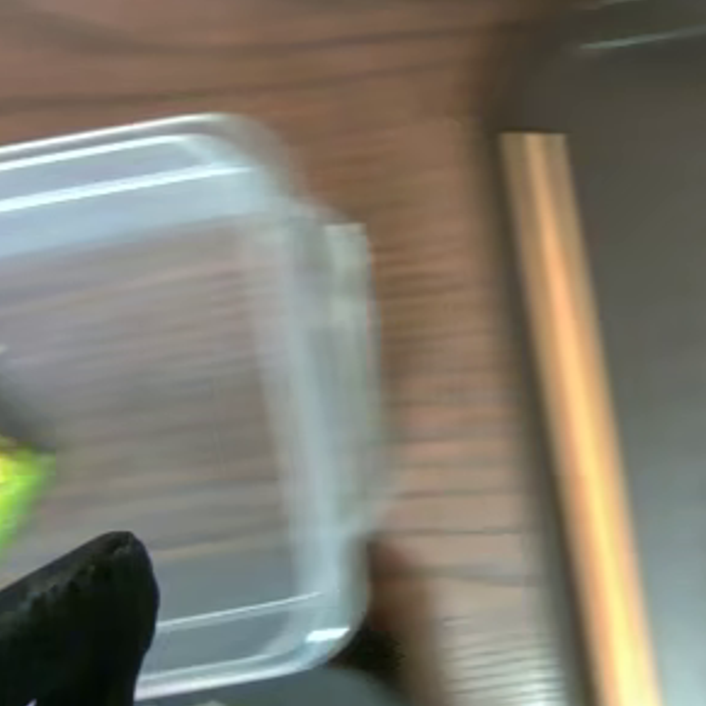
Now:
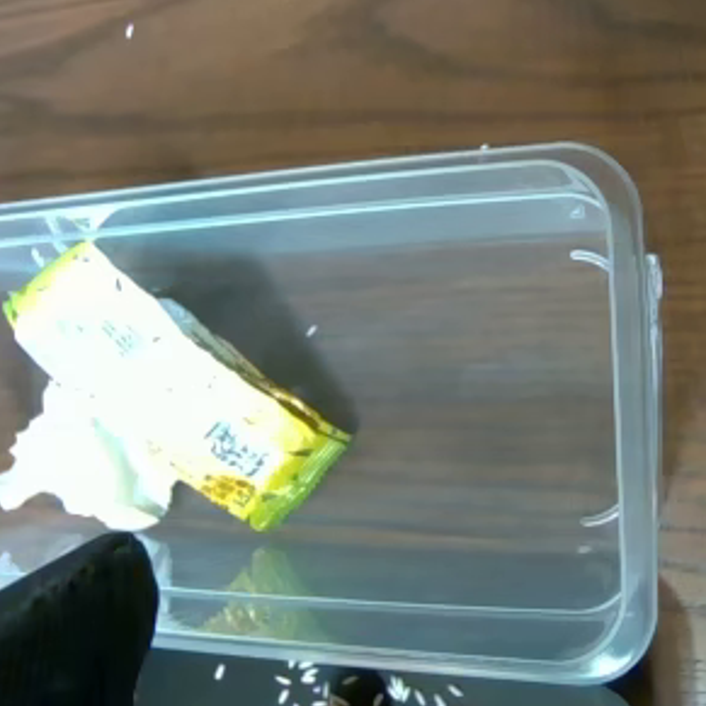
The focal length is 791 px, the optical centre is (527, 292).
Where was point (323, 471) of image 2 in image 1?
[28, 504]
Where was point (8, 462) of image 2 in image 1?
out of view
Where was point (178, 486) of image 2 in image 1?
out of view
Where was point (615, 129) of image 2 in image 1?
[297, 99]
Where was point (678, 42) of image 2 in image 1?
[351, 4]
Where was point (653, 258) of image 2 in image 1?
[346, 228]
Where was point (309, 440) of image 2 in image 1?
[2, 473]
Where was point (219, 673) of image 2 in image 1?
out of view
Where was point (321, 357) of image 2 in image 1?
[1, 381]
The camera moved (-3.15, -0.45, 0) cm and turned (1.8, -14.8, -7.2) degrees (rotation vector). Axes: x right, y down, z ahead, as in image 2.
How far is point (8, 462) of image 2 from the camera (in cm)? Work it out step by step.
Same point in image 1: out of view, so can't triangulate
Depth ≈ 37.2 cm
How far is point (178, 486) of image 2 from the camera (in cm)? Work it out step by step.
Same point in image 1: out of view, so can't triangulate
Depth ≈ 34.1 cm
